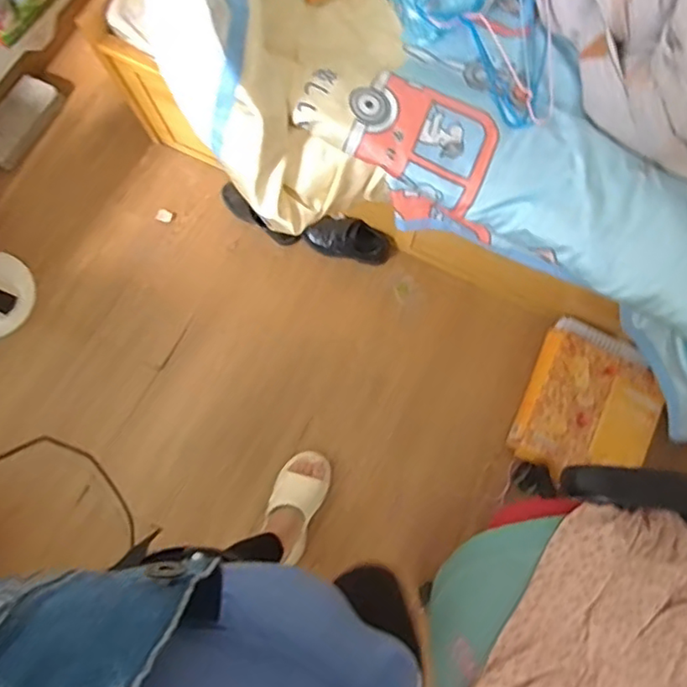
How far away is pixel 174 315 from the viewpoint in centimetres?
151.9

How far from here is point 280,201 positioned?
1.08 meters

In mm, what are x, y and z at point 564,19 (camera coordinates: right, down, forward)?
(417, -611, 1046)

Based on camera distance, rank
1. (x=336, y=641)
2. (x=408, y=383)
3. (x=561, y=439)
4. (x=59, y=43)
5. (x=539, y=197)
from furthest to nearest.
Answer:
(x=59, y=43)
(x=408, y=383)
(x=561, y=439)
(x=539, y=197)
(x=336, y=641)

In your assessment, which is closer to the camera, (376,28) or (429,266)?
(376,28)

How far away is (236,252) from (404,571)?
2.750ft

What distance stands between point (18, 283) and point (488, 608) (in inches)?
50.63

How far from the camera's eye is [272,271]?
1497mm

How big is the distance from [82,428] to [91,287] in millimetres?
339

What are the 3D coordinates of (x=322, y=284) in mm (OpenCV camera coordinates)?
(-48, -150, 1496)

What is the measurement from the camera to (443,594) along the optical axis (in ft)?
3.38

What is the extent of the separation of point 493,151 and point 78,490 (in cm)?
115.8

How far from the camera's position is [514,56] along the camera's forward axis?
3.464ft

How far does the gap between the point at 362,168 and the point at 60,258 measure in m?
0.87

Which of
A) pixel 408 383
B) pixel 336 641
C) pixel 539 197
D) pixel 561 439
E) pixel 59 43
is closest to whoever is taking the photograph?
pixel 336 641

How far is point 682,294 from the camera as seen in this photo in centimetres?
96.3

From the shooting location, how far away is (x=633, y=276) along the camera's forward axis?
0.98 metres

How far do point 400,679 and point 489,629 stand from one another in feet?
1.89

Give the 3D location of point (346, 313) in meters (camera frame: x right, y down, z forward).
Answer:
(0.012, -0.079, 1.494)

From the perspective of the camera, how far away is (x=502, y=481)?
1387 millimetres

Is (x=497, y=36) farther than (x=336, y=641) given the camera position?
Yes

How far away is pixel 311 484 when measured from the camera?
1.33 metres

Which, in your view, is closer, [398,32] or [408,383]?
[398,32]
